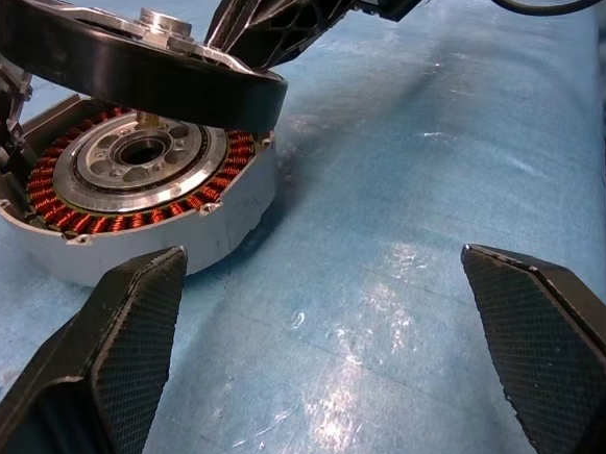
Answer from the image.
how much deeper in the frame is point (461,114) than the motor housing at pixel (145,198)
by 8.5 centimeters
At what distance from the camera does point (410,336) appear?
I'd estimate 12.3 centimeters.
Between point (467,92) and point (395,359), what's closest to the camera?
point (395,359)
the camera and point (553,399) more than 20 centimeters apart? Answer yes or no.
No.
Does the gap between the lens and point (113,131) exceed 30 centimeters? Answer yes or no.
No.
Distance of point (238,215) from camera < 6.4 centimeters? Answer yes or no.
No.
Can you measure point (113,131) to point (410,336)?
Just about 12.4 centimeters.
